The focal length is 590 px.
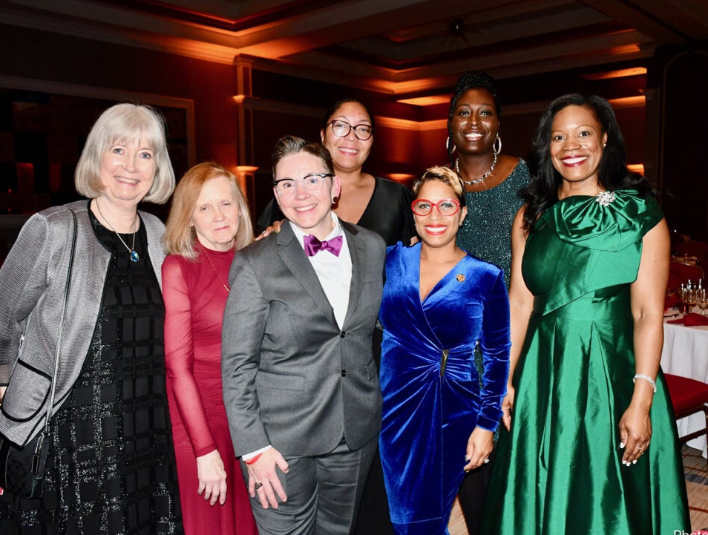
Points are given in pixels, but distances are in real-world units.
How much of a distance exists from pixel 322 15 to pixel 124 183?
695 centimetres

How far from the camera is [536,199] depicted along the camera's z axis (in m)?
2.19

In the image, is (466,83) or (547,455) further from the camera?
(466,83)

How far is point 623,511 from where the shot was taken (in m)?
1.89

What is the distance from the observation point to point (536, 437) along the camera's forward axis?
2043 mm

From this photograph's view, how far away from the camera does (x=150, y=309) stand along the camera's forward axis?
1823 millimetres

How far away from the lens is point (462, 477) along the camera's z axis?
6.85 ft

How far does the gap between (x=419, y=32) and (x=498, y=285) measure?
9790 millimetres

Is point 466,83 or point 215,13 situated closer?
point 466,83

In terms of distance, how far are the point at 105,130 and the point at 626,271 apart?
1.70m

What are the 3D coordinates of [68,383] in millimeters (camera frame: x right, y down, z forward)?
(-814, 330, 1671)

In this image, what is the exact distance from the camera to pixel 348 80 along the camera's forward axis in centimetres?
1187

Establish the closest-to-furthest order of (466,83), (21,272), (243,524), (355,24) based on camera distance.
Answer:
(21,272) < (243,524) < (466,83) < (355,24)

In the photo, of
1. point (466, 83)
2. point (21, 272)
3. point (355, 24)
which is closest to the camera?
point (21, 272)

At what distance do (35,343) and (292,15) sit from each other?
7500 mm

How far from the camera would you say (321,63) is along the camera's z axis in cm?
1099

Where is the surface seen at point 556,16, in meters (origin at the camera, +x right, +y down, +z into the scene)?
(3.35, -4.14, 9.80)

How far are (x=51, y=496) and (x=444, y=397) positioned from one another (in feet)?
4.12

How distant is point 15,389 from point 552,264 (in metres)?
1.71

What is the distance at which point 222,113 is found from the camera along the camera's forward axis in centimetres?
981

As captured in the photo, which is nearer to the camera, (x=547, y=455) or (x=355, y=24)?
(x=547, y=455)

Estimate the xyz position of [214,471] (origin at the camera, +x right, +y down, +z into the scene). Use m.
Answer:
(-0.43, 0.63, 1.82)

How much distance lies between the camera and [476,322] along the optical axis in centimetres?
200
